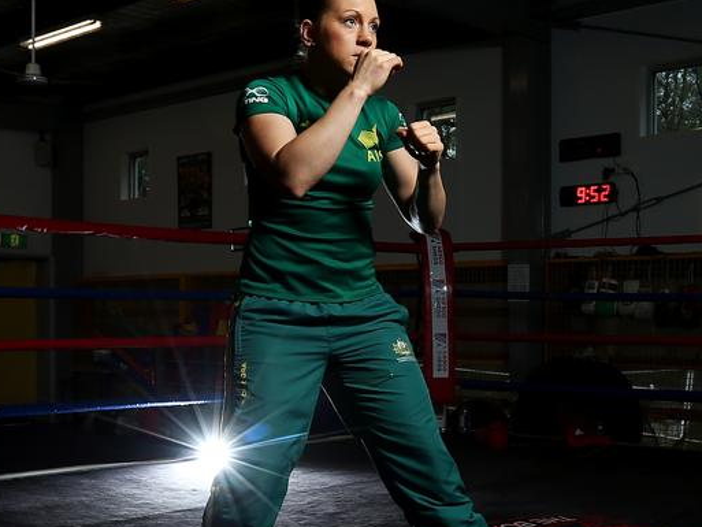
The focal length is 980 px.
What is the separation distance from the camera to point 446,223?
8048 millimetres

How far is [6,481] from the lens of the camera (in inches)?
146

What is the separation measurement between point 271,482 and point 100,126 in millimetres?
10022

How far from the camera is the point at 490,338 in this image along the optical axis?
4964mm

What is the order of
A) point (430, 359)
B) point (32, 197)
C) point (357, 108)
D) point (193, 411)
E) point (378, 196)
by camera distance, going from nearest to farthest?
point (357, 108), point (430, 359), point (193, 411), point (378, 196), point (32, 197)

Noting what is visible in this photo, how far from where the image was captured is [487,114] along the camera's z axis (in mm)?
7809

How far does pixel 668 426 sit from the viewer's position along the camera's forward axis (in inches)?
263

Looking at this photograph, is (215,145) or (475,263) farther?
(215,145)

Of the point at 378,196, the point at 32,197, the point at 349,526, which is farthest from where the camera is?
the point at 32,197

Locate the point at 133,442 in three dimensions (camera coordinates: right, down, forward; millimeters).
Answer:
(-1195, 985, 5367)

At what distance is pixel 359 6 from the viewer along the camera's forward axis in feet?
5.91

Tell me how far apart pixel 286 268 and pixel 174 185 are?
8598 mm

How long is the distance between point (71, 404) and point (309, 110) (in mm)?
1999

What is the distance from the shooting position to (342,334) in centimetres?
184

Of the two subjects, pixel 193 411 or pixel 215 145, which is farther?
pixel 215 145

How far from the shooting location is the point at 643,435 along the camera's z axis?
22.0ft

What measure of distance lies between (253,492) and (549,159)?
6153 mm

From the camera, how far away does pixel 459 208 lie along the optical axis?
7.99m

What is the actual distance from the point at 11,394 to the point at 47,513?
27.9ft

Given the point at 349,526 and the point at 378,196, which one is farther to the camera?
the point at 378,196

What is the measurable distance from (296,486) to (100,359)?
18.9 feet

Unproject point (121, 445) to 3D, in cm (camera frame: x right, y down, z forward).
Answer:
(-124, 98, 528)

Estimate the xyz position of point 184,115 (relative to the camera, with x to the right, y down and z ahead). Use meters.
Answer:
(-1.75, -1.55, 10.25)
